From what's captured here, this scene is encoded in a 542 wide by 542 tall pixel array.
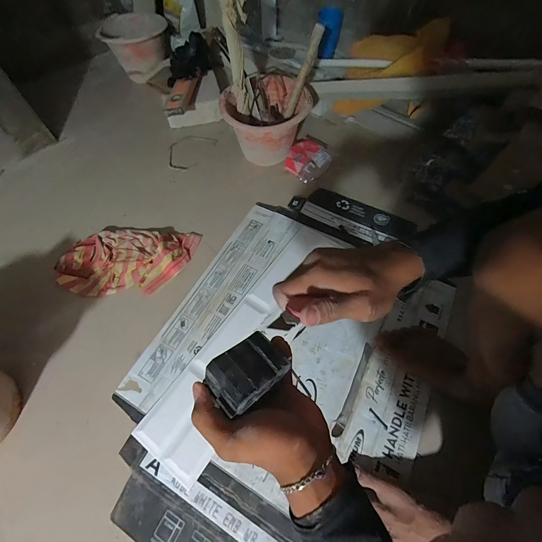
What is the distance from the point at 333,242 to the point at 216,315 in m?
0.347

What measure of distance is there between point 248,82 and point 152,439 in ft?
2.724

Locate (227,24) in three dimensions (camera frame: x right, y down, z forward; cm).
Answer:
(-9.5, -54.1, 61.3)

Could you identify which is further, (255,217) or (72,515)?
(255,217)

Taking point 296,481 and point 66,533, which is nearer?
point 296,481

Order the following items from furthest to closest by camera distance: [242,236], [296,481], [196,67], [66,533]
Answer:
[196,67] → [242,236] → [66,533] → [296,481]

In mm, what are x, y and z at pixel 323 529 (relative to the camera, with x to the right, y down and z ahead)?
(42, 205, 222)

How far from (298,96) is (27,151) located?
82.4 centimetres

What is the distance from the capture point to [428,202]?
2.386ft

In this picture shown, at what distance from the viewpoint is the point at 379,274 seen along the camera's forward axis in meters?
0.284

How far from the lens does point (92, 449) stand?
51.4 centimetres

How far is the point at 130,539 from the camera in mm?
461

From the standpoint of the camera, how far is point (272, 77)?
2.483 feet

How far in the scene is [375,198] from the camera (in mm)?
779

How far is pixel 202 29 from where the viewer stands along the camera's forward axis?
0.967 meters

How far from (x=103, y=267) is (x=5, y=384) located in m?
0.289

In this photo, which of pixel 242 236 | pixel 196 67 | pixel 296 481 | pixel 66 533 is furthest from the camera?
pixel 196 67

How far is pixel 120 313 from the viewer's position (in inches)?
24.63

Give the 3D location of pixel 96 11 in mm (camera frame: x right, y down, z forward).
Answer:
(-651, -966, 1044)

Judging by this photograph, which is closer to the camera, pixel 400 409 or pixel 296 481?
pixel 296 481

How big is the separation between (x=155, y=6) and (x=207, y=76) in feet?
1.396

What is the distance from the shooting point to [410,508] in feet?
1.449

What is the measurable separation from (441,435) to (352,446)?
0.558 feet
